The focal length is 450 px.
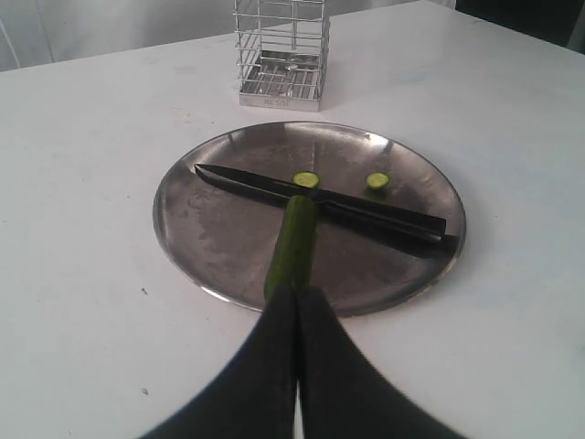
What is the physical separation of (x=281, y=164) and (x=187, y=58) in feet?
1.112

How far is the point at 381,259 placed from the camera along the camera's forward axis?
34.3 cm

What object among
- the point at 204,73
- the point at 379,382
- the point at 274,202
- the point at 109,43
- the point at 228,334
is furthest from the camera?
the point at 109,43

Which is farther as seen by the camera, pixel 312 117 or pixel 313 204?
pixel 312 117

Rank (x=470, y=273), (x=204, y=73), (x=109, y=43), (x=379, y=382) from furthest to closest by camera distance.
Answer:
(x=109, y=43) > (x=204, y=73) > (x=470, y=273) > (x=379, y=382)

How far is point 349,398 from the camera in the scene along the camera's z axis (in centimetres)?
6.9

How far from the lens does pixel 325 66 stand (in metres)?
0.641

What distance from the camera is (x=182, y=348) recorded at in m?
0.281

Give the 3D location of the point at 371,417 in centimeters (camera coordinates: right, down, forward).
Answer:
(1.1, 3.0, 6.3)

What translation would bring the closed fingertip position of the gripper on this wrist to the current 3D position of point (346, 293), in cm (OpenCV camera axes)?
(3.7, 3.4, 19.7)

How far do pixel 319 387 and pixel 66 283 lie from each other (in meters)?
0.299

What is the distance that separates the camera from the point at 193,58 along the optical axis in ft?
2.258

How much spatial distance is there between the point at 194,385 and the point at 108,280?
4.27 inches

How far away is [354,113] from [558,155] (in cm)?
22.6

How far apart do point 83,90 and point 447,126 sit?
45.9 centimetres

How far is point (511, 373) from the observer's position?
27.4 centimetres

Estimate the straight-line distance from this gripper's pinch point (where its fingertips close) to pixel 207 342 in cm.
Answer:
18.4

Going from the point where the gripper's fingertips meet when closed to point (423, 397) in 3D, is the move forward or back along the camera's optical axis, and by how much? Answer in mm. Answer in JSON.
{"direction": "forward", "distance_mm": 141}

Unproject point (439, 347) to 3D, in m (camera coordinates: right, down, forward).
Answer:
(0.094, 0.094, 0.287)

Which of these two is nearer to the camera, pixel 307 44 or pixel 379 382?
pixel 379 382

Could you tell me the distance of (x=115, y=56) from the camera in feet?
2.266

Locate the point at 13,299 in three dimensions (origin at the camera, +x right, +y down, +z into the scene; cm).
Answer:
(-18.8, 6.8, 30.8)

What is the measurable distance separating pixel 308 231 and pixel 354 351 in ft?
0.852

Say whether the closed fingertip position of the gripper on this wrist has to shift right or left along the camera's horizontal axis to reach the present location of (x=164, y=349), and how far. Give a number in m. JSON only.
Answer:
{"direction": "left", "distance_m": 0.080}

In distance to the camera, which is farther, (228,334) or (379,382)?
(228,334)

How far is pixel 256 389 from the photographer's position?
7.2cm

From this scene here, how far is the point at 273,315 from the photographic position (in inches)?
3.86
